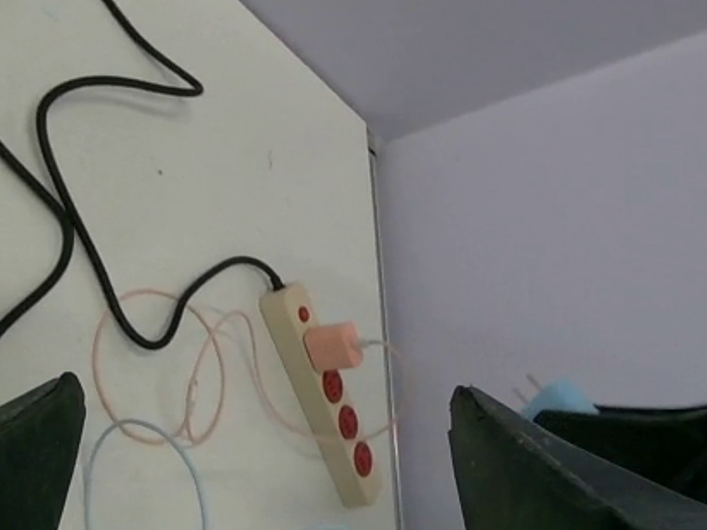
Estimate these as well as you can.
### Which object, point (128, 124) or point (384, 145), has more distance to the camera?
point (384, 145)

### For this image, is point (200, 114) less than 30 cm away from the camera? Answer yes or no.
no

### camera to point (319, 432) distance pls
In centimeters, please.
approximately 67.3 cm

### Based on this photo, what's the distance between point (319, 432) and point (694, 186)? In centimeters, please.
approximately 52.3 cm

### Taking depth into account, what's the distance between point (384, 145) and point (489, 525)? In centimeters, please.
approximately 95.8 cm

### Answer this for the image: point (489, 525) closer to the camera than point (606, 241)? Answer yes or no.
yes

